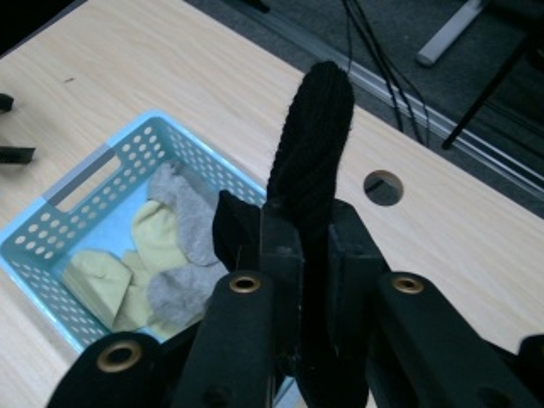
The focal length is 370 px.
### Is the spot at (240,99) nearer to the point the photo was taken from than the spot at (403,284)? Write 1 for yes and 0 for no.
0

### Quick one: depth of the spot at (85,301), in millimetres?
The camera is 379 mm from the spot at (85,301).

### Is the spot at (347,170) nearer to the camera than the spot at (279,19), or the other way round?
The closer one is the spot at (347,170).

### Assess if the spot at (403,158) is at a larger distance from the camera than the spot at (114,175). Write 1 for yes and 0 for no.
1

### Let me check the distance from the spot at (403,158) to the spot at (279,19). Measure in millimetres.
roughly 1206 mm

